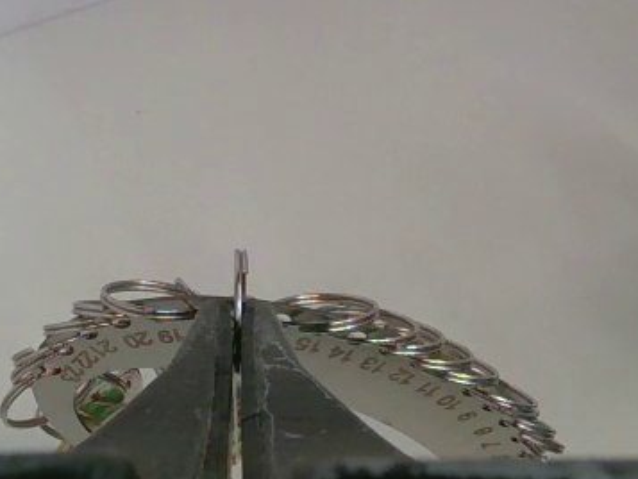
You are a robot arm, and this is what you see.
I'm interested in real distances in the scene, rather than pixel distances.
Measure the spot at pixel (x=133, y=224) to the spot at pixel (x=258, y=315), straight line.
34.6 centimeters
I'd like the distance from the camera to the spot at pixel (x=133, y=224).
46.3 centimeters
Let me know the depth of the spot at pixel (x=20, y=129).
53.9 centimeters
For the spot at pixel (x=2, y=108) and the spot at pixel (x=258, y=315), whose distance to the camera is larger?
the spot at pixel (x=2, y=108)
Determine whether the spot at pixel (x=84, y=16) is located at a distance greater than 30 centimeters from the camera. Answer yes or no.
yes
